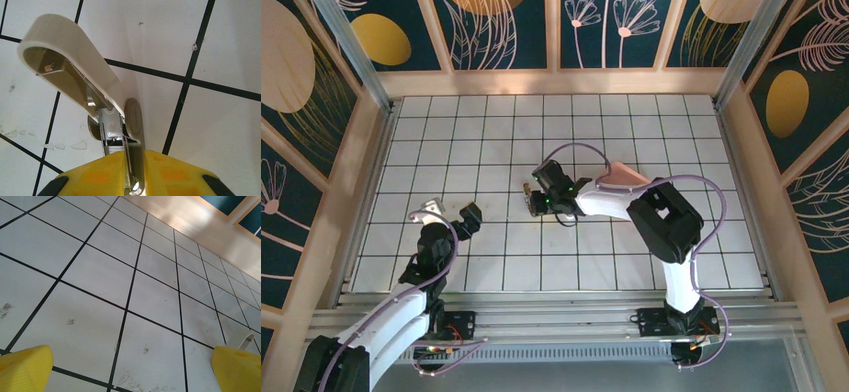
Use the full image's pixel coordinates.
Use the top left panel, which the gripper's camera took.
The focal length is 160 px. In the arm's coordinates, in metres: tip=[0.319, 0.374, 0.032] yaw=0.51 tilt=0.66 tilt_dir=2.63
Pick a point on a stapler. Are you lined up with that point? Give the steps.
Stapler: at (77, 57)
Spot straight below the gripper: (137, 156)
Error right in the picture ≈ -0.005 m
Error up in the picture ≈ 0.048 m
Picture right, in the arm's axes = (cos(yaw), sin(yaw)) = (cos(0.51), sin(0.51)) = (0.873, 0.488)
Picture up, in the arm's axes = (-sin(yaw), cos(yaw)) = (-0.488, 0.873)
Move = error right × picture right + error up × picture up = -0.005 × (0.873, 0.488) + 0.048 × (-0.488, 0.873) = (-0.028, 0.039) m
Goal = tip + move = (0.319, 0.374) + (-0.028, 0.039) = (0.291, 0.413) m
Length of the move = √((-0.028)² + 0.039²) = 0.048 m
Lined up (within 0.02 m)? 0.048 ≥ 0.02, so no
